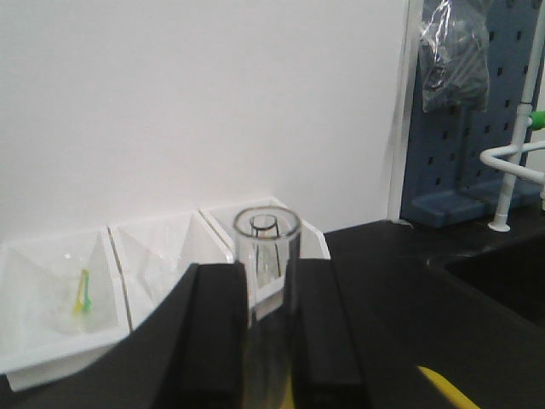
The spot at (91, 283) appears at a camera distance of 0.606 m.
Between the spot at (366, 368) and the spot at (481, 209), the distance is 1.022 m.
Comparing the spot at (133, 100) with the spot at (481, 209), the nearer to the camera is the spot at (133, 100).
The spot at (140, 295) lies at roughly 0.684 m from the camera.
